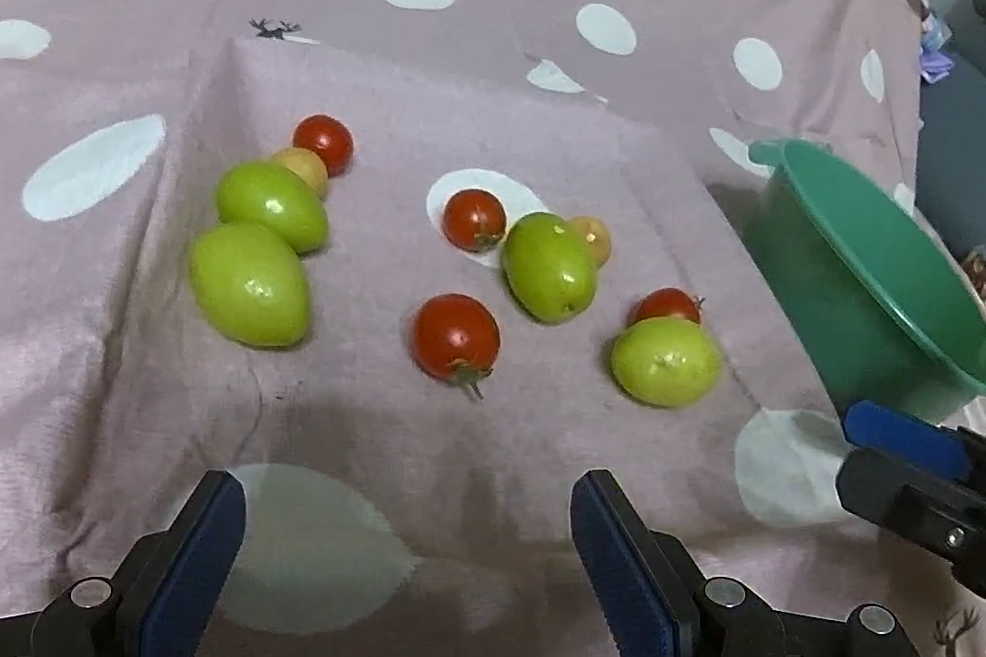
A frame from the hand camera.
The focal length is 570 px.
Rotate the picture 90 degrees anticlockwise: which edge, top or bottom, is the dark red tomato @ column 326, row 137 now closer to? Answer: bottom
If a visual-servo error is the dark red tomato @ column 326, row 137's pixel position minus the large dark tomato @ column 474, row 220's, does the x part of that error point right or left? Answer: left
